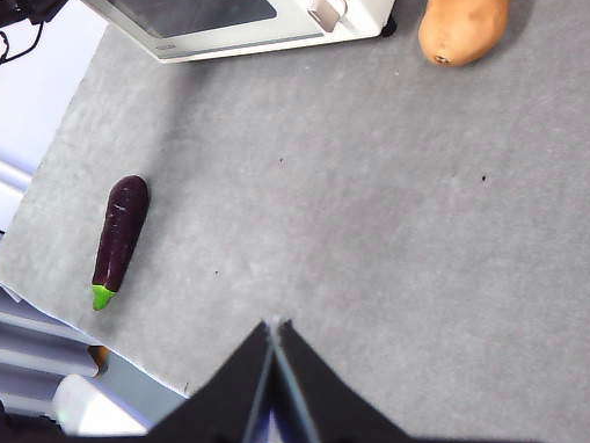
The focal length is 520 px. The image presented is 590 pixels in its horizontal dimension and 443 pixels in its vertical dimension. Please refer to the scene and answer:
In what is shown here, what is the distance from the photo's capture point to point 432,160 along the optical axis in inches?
17.60

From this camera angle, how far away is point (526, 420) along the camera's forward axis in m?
0.33

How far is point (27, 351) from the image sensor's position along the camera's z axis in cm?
159.5

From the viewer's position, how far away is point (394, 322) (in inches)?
16.11

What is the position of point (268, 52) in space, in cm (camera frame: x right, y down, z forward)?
(-3.3, -20.6, 64.1)

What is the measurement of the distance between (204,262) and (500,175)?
0.31m

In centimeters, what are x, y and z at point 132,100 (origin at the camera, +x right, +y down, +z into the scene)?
(-24.9, -18.6, 79.9)

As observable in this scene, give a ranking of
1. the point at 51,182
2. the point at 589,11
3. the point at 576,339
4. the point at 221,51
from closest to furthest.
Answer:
1. the point at 576,339
2. the point at 589,11
3. the point at 221,51
4. the point at 51,182

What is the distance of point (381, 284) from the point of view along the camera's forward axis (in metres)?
0.43

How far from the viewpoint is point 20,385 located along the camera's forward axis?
1.58 meters

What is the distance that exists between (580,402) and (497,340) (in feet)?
0.20

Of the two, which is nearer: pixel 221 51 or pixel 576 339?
pixel 576 339

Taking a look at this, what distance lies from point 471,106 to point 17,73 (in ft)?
4.62

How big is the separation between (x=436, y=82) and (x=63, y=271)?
0.55 meters

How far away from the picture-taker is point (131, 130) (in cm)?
76.6

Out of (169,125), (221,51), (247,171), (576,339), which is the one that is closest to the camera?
(576,339)

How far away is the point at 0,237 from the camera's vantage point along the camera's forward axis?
149.2cm

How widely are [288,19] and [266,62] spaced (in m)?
0.11

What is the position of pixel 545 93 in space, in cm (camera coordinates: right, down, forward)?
(19.2, -9.8, 41.2)

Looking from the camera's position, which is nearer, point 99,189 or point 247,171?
point 247,171

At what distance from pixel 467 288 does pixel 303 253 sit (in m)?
0.16

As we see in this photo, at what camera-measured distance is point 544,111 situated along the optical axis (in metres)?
0.41

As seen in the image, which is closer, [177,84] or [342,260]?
[342,260]
